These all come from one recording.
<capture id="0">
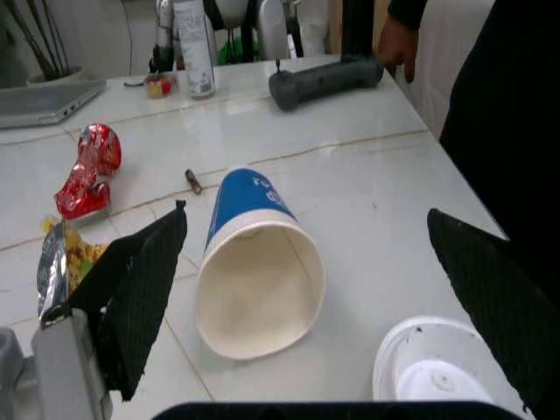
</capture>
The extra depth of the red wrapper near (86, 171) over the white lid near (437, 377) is 6 inches.
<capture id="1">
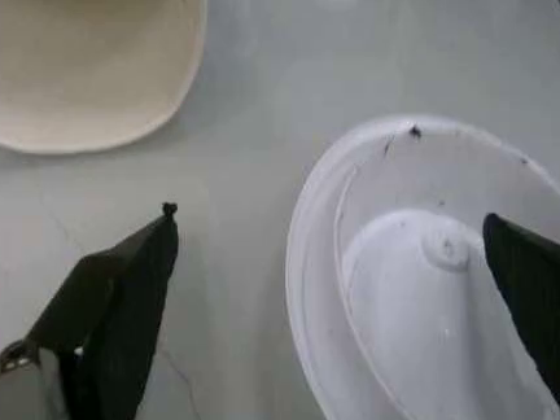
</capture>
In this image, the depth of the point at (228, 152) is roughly 6 inches.
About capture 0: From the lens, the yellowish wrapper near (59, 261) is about 9 inches away.
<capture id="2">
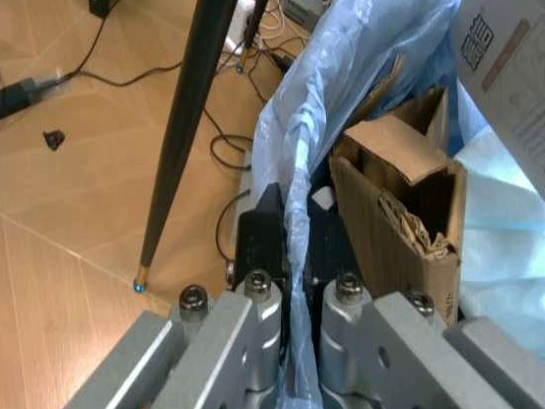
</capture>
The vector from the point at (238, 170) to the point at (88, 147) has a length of 17 inches.
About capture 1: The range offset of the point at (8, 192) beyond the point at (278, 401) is 1 inch.
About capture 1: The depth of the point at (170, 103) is 5 inches.
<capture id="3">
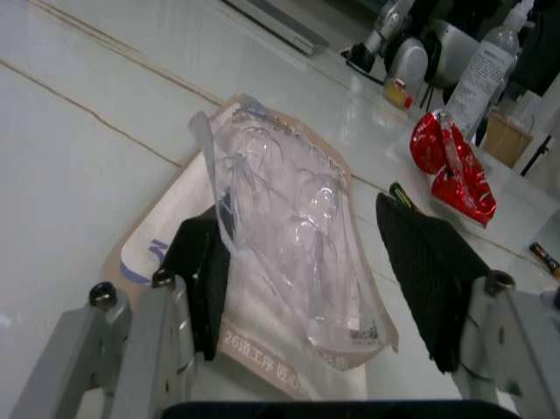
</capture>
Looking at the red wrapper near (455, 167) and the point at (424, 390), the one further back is the red wrapper near (455, 167).
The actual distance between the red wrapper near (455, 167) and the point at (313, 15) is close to 84 inches.
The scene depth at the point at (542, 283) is 10 inches.
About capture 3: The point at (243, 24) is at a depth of 18 inches.
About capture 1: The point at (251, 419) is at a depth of 4 inches.
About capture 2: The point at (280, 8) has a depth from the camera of 59 inches.
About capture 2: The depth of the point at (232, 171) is 40 inches.
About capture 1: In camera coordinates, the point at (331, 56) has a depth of 7 inches.
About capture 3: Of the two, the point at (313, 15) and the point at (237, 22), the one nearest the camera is the point at (237, 22).
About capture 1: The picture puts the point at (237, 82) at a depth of 7 inches.
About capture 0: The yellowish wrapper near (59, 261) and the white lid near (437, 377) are 11 inches apart.
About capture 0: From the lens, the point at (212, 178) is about 15 inches away.
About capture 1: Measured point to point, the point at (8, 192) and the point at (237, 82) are 3 inches apart.
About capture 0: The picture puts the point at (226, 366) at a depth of 8 inches.
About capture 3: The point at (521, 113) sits 68 inches from the camera.
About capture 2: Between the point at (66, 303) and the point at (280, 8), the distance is 51 inches.
